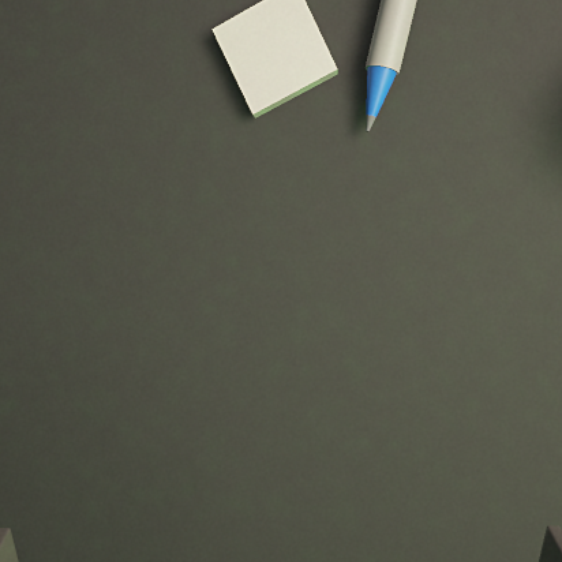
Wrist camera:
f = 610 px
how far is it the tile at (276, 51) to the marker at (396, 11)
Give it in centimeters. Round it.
Measured point to point, the tile at (276, 51) and the marker at (396, 11) are 6cm apart.

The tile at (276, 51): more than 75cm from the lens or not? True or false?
False

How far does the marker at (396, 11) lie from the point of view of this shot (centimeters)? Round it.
Along the camera's viewing axis, the marker at (396, 11) is 30cm out.

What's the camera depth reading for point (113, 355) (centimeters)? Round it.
The depth of point (113, 355) is 34cm.

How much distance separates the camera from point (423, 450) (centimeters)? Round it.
The z-distance from the camera to point (423, 450) is 33cm.

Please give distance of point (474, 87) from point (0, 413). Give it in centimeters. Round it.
Measured point to point, point (474, 87) and point (0, 413) are 32cm apart.

